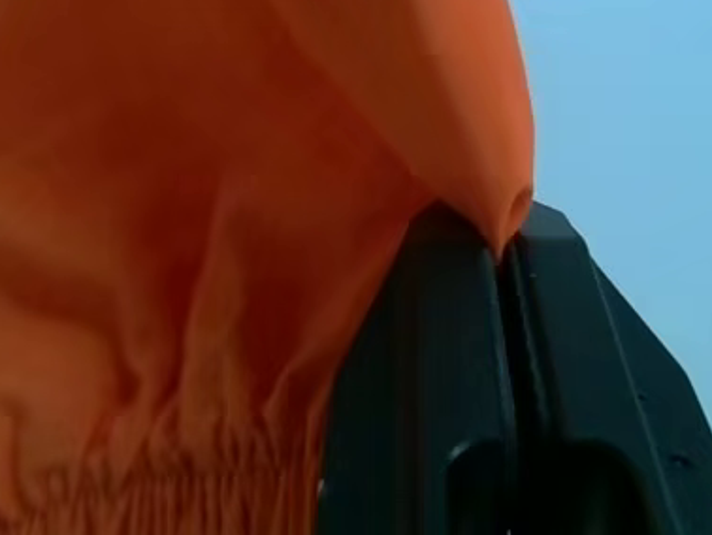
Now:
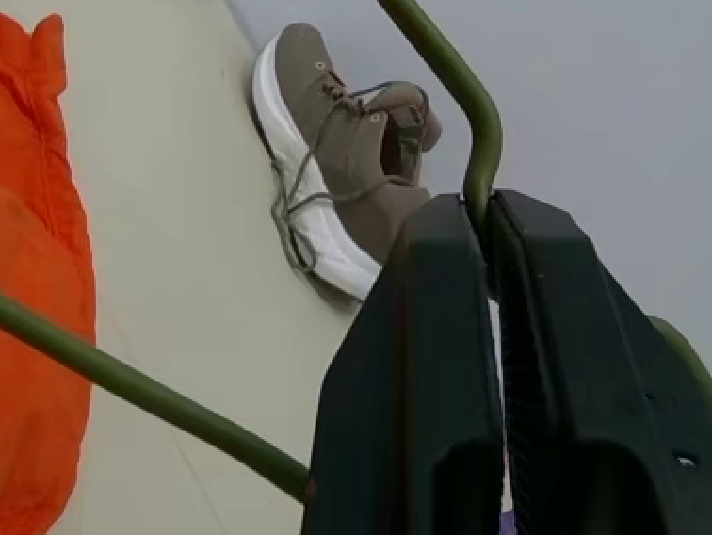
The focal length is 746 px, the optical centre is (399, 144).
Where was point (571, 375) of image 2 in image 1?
on the gripper
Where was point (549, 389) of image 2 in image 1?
on the gripper
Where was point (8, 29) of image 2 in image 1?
out of view
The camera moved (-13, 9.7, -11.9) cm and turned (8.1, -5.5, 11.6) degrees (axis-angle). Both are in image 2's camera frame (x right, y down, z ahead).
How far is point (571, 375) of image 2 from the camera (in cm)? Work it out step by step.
Same point in image 1: it moves with the camera, so can't triangulate
Estimated depth: about 6.4 cm
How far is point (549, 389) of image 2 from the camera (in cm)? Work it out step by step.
Same point in image 1: it moves with the camera, so can't triangulate
Estimated depth: about 6.4 cm
